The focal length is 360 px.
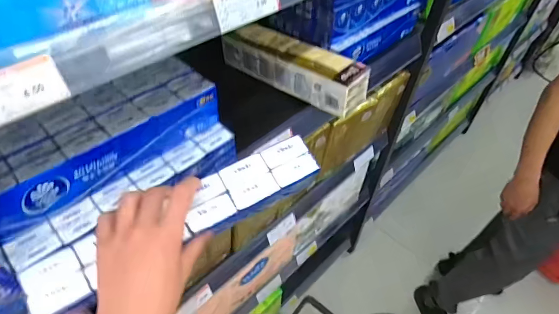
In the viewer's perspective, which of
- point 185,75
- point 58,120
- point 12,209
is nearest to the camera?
point 12,209

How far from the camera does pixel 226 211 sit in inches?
15.35

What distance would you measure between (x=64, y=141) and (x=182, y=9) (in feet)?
0.722

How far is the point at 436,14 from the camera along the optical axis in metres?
0.829

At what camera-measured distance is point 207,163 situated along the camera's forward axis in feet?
1.787

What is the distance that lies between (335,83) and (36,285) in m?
0.496

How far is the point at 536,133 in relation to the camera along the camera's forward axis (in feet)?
2.872

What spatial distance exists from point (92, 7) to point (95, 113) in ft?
0.626

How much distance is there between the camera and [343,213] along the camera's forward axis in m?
1.279

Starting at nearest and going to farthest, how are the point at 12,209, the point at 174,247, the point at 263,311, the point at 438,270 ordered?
the point at 174,247, the point at 12,209, the point at 263,311, the point at 438,270

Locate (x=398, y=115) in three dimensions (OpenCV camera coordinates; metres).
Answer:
(0.351, -0.123, 1.068)

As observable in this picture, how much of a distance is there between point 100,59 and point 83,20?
0.117 ft

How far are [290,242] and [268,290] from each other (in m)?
0.173

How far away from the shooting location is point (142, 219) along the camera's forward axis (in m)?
0.344

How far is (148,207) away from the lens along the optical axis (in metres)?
0.352

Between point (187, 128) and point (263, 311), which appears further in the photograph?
point (263, 311)

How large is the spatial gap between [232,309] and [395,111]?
0.728 m

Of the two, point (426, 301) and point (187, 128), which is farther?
point (426, 301)

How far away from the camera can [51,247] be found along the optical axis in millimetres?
430

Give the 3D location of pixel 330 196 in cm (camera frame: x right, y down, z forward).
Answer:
(15.3, 11.7, 107.5)

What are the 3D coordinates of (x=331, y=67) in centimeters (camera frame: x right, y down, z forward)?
(9.4, -16.3, 65.5)

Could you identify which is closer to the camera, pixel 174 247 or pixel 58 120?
pixel 174 247

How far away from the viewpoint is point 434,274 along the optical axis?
1.568 meters
